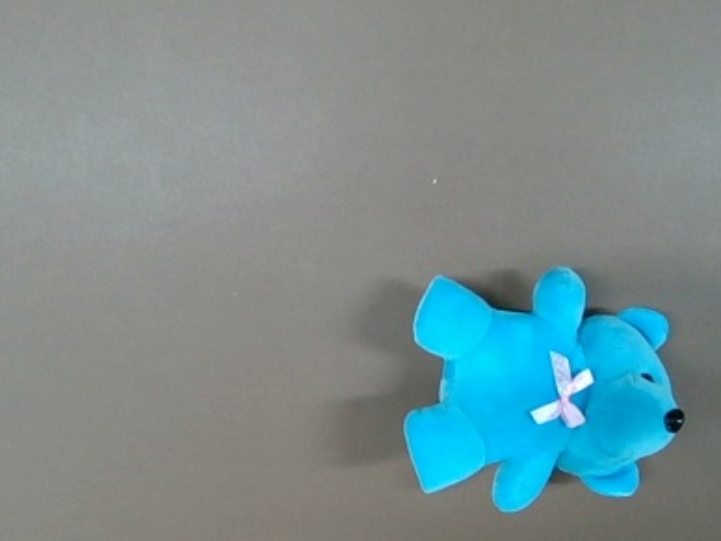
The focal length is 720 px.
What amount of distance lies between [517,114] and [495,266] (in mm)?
110

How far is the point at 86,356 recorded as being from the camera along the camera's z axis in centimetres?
54.8

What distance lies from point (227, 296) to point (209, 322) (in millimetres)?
25

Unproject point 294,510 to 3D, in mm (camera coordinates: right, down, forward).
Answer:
(-53, 191, 560)

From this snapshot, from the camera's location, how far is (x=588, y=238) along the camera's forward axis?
534 millimetres

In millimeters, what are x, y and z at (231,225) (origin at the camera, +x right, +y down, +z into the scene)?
(-96, -33, 539)

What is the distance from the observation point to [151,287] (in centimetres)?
54.4

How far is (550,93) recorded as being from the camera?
0.527 m

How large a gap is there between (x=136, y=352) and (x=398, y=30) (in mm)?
307

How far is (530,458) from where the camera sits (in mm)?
503

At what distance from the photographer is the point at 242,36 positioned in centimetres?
52.6

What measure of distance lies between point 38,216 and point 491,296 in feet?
1.150

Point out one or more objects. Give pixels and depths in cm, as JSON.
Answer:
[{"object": "teddy", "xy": [541, 393], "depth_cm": 50.8}]

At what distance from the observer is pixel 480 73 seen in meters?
0.527

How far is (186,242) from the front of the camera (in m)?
0.540
